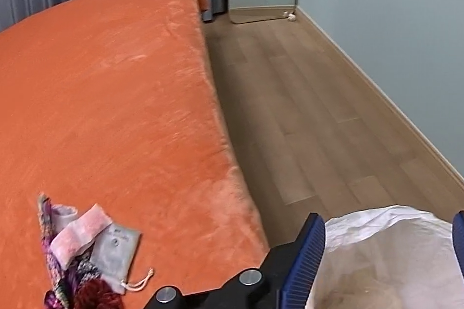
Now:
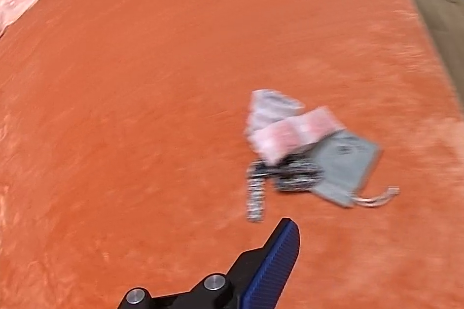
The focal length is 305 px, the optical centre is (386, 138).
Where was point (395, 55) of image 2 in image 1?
[162, 127]
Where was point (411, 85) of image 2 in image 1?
[172, 156]
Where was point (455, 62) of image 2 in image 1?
[295, 85]
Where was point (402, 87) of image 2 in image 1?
[163, 161]
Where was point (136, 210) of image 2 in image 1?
out of view
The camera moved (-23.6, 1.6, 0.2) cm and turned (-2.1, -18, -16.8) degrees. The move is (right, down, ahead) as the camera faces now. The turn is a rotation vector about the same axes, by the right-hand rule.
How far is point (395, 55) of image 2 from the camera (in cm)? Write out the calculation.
Same point in image 1: (162, 127)
Lens distortion: too large to triangulate
Depth by eye ≈ 51.9 cm
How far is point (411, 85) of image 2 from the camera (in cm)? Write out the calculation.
Same point in image 1: (172, 156)
Lens distortion: too large to triangulate
Depth by eye ≈ 47.8 cm
